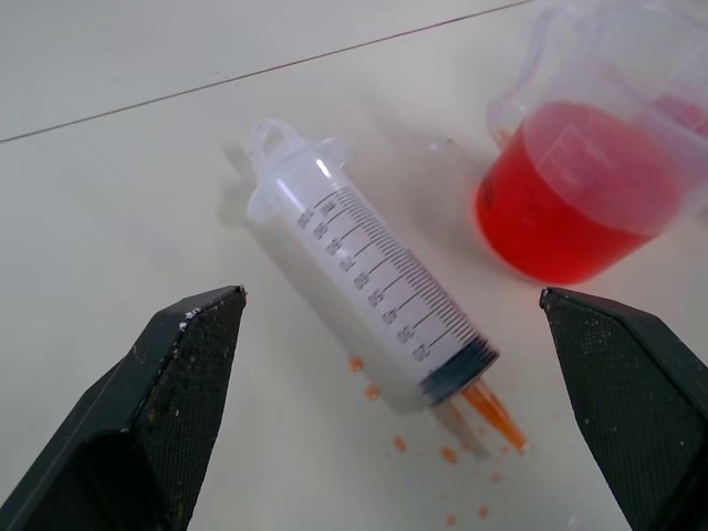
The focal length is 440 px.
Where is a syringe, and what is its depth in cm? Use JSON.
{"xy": [426, 356], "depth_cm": 17.5}
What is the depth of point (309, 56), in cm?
27.8
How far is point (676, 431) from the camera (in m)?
0.060
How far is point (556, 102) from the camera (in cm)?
19.6
